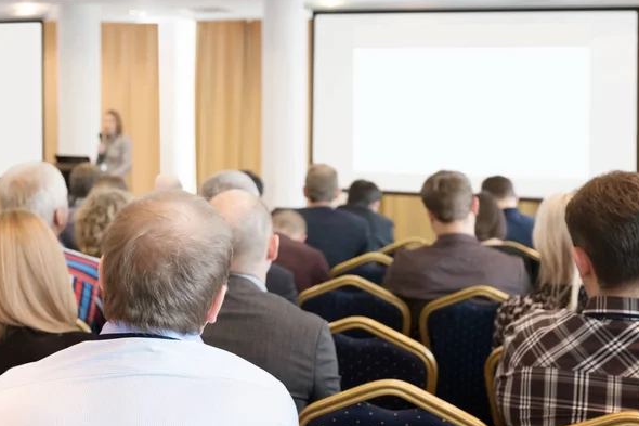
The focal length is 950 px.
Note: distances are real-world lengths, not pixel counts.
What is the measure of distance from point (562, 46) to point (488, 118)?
1.06 metres

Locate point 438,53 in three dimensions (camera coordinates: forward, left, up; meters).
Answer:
(9.96, -1.25, 1.68)

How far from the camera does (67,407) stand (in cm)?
129

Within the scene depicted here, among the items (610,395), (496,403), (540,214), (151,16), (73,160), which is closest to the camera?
(610,395)

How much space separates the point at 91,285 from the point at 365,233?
2.75 meters

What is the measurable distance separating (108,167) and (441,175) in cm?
670

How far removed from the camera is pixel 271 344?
8.17 ft

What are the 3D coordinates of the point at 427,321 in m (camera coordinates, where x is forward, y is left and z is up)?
(3.50, -0.40, -0.40)

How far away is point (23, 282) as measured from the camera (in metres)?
2.42

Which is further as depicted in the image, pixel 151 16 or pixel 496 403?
pixel 151 16

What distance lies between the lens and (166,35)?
1236 cm

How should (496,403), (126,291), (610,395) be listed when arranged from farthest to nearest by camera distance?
1. (496,403)
2. (610,395)
3. (126,291)

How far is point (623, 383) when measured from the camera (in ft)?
6.58

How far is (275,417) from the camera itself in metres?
1.38

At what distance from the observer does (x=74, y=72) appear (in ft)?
34.2

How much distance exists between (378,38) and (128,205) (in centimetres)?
882

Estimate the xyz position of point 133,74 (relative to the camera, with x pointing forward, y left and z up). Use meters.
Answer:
(12.43, 2.44, 1.82)

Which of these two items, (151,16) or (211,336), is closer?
(211,336)

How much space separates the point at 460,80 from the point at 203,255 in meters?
8.83

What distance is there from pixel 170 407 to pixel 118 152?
9328mm

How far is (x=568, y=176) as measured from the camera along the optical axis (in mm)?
9747

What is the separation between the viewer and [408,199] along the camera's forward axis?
1047 centimetres

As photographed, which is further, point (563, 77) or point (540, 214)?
point (563, 77)
